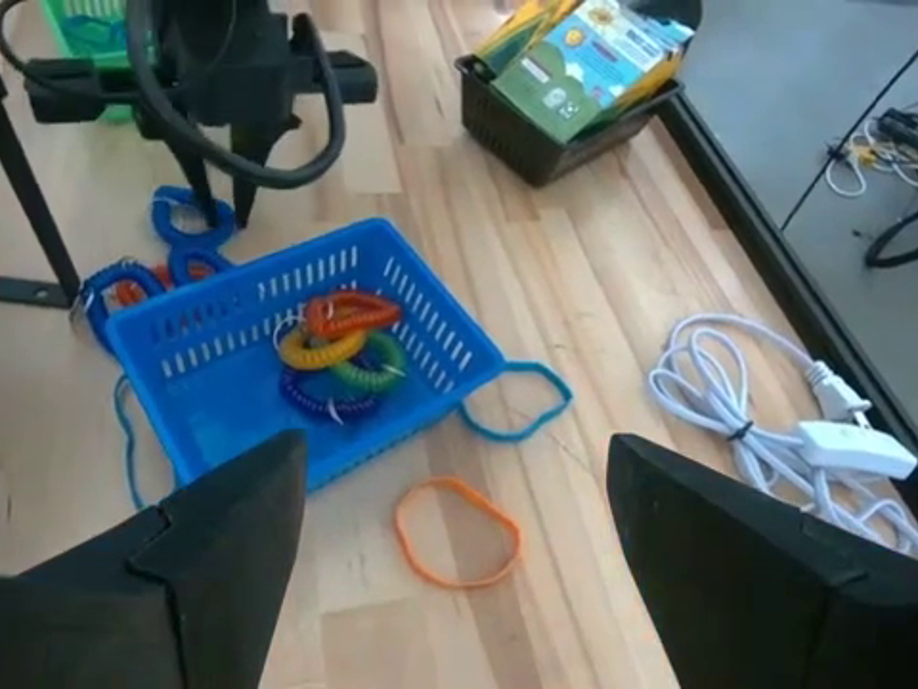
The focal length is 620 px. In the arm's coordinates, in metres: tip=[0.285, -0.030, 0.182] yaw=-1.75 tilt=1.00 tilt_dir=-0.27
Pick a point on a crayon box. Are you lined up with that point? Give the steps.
Crayon box: pixel (582, 71)
Going straight down, the gripper lands at: (370, 657)
Offset right in the image ≈ 0.123 m
Offset up in the image ≈ 0.354 m
Image right, in the arm's axes = (cos(yaw), sin(yaw)) = (cos(-1.75), sin(-1.75)) = (-0.178, -0.984)
Image up, in the arm's axes = (-sin(yaw), cos(yaw)) = (0.984, -0.178)
Move = offset right × image right + offset up × image up = 0.123 × (-0.178, -0.984) + 0.354 × (0.984, -0.178) = (0.326, -0.184) m
Goal = tip + move = (0.285, -0.030) + (0.326, -0.184) = (0.611, -0.214) m
Length of the move = √(0.326² + (-0.184)²) = 0.374 m
Lined up (within 0.02 m)? 0.374 ≥ 0.02, so no
